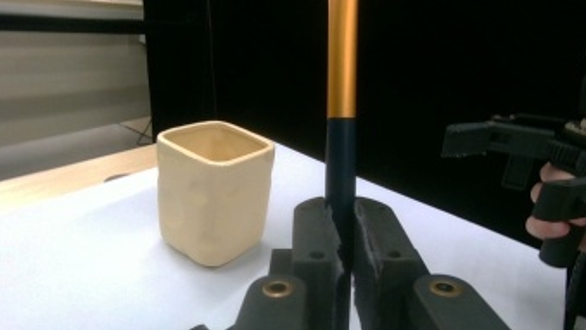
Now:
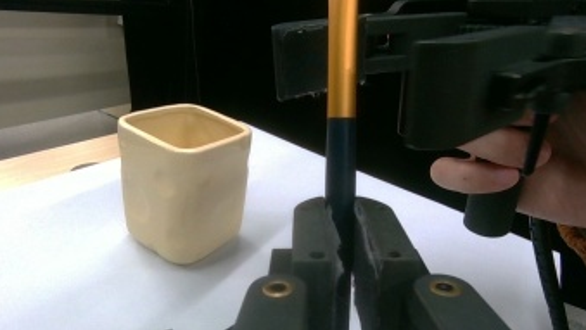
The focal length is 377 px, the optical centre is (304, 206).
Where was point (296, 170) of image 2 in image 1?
[312, 181]
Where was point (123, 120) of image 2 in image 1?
[161, 135]
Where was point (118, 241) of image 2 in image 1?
[151, 245]
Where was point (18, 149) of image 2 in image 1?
[42, 161]
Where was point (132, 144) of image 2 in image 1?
[169, 157]
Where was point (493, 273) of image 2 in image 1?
[502, 280]
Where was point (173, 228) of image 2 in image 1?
[204, 234]
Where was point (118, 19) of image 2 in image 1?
[140, 38]
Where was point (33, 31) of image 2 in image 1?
[60, 50]
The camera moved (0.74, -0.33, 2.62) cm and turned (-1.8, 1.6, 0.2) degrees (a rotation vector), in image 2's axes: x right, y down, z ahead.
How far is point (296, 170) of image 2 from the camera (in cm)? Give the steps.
In image 1: (312, 181)
Lens distortion: small
Without the rotation = (312, 181) rotated by (1.8, -1.6, -0.2) degrees = (301, 169)
Parallax in x = 301 - 296 = 5 px, too small to triangulate
Depth by eye ≈ 51.6 cm
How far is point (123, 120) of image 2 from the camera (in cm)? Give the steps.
In image 1: (161, 135)
Lens distortion: small
Without the rotation = (161, 135) rotated by (1.8, -1.6, -0.2) degrees = (148, 122)
Parallax in x = 148 - 123 = 25 px
Pixels from centre = 148 - 304 = -156 px
Depth = (focal length · move right - pixels from centre · move ahead) / parallax = (377 · 0.74 - (-156) · 2.62) / 25 = (278.98 - (-408.72)) / 25 = 687.7 / 25 = 27.5 cm
